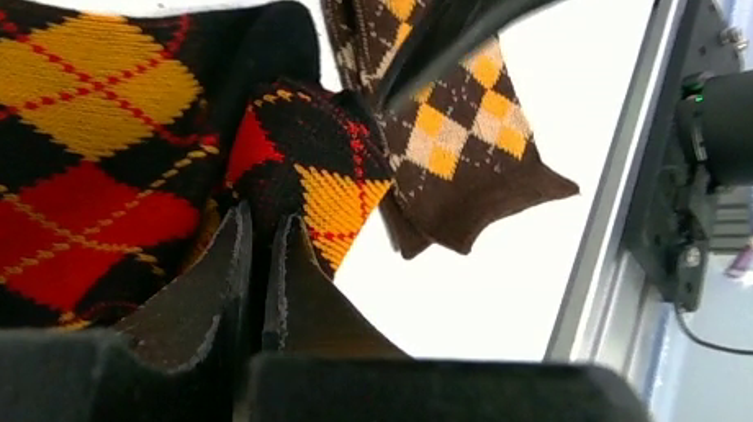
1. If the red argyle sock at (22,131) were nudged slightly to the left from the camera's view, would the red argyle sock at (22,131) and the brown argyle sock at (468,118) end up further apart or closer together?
Further apart.
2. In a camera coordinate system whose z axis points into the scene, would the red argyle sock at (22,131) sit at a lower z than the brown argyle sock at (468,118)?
Yes.
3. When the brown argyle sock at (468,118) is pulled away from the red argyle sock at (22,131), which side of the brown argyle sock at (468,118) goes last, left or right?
Left.
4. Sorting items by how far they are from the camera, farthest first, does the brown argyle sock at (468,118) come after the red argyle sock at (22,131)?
No.
